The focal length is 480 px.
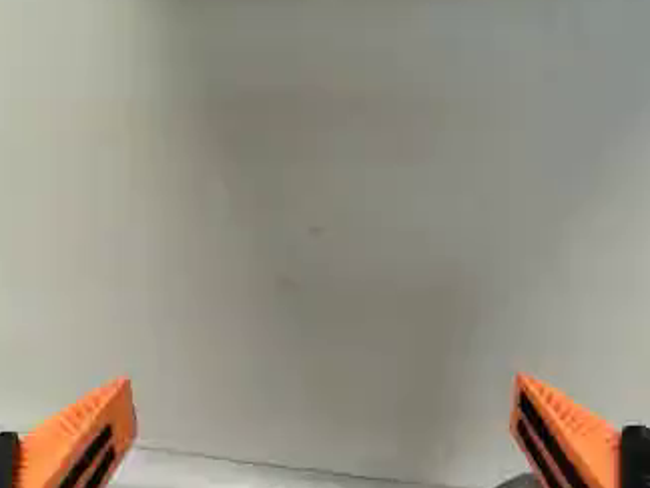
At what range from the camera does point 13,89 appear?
0.282 metres

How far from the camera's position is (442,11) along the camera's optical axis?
236mm

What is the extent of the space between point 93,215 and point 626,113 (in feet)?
1.008

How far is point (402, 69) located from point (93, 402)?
8.03 inches

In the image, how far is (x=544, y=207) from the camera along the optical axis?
0.869 feet

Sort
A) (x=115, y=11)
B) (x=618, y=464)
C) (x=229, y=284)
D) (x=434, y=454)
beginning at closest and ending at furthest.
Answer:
(x=618, y=464) → (x=115, y=11) → (x=229, y=284) → (x=434, y=454)

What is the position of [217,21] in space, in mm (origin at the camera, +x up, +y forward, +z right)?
(113, 252, -55)

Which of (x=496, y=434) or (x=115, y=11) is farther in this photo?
(x=496, y=434)

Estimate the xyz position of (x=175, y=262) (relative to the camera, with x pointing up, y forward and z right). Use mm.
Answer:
(-12, 312, -98)

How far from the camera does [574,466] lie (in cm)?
13.1

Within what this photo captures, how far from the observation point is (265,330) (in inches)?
12.72

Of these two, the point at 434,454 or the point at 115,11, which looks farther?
the point at 434,454

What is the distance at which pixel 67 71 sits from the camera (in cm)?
27.3

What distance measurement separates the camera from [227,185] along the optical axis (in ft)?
0.938

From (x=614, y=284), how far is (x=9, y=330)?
416 millimetres

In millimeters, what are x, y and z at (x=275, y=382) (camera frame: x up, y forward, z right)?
(-100, 340, -36)

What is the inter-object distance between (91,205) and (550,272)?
283mm

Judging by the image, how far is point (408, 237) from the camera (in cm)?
28.3

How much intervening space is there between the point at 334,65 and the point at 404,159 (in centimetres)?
6.1

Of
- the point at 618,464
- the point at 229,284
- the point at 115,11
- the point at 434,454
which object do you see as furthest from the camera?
the point at 434,454

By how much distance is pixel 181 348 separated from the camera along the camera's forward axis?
34.0 centimetres

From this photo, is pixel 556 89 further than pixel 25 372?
No

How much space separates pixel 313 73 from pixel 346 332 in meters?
0.159
